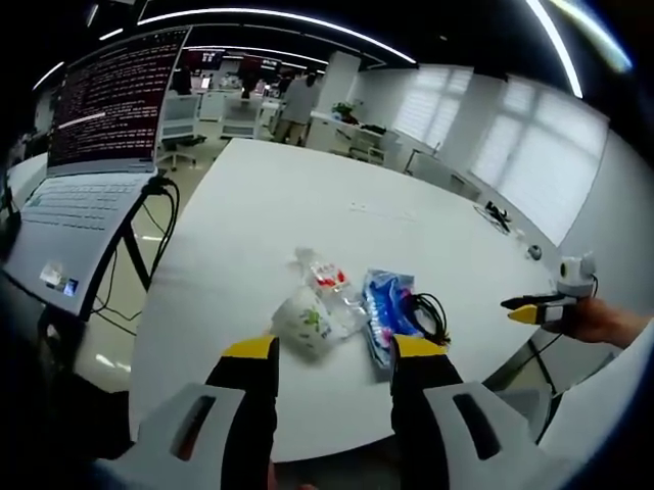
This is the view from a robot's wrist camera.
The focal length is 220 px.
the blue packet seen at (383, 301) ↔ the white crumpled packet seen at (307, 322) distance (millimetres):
159
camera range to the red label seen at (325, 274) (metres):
0.33
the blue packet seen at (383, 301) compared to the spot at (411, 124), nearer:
blue packet seen at (383, 301)
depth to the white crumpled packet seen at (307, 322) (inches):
10
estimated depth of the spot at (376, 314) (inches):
13
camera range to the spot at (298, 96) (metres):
2.27
